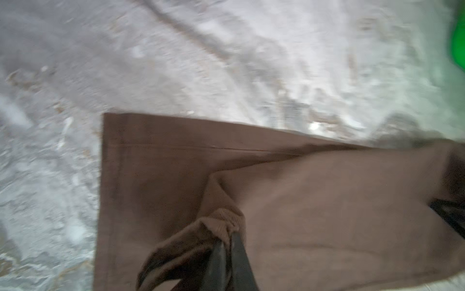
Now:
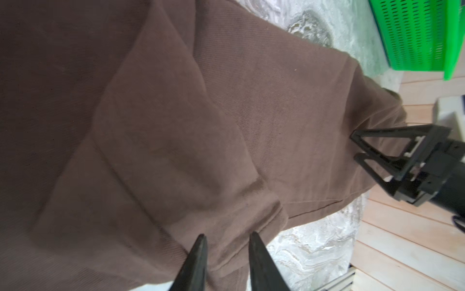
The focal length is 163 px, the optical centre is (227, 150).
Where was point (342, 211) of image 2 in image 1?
[450, 280]
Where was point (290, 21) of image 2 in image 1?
[374, 130]
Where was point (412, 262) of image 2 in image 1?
out of view
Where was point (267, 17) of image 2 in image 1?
[353, 136]
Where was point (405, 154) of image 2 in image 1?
out of view
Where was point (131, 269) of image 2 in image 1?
out of view
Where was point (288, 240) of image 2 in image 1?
out of view
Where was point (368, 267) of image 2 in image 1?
out of view
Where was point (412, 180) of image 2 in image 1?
out of view
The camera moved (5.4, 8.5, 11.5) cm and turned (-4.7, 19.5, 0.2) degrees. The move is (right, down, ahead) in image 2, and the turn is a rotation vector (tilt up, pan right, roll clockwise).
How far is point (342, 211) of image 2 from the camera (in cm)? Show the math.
Same point in image 1: (450, 280)
Lens distortion: small, but non-square pixels can throw off triangulation
Depth ≈ 37.9 cm
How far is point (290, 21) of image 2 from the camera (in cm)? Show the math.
Same point in image 1: (374, 130)
Lens distortion: small, but non-square pixels can throw off triangulation
Depth ≈ 18.3 cm
